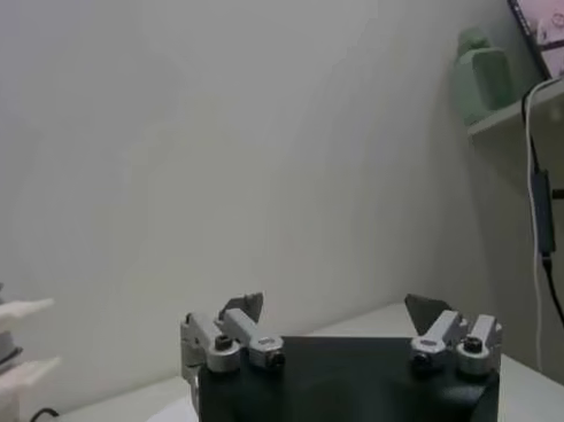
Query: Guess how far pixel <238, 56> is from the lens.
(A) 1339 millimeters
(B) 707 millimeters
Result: B
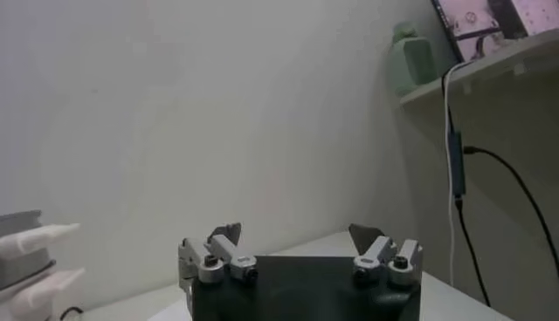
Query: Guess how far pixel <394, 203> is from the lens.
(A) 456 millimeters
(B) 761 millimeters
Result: B
